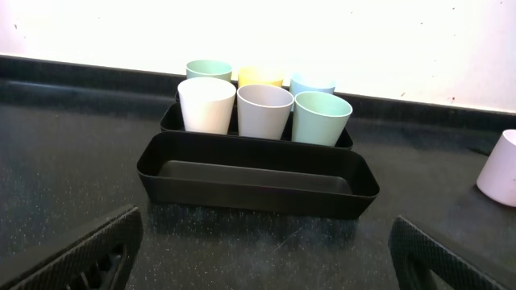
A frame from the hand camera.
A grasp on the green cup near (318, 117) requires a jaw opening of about 6.6 centimeters.
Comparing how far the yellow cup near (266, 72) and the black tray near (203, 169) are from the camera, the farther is the yellow cup.
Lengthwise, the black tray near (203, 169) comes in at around 26.1 centimeters.
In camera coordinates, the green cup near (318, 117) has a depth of 32.2 centimeters.
